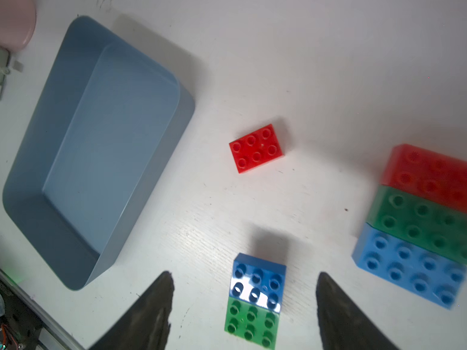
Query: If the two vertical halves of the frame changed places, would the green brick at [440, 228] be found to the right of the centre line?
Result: No
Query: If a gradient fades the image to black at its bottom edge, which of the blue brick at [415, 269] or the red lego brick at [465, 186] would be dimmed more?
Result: The blue brick
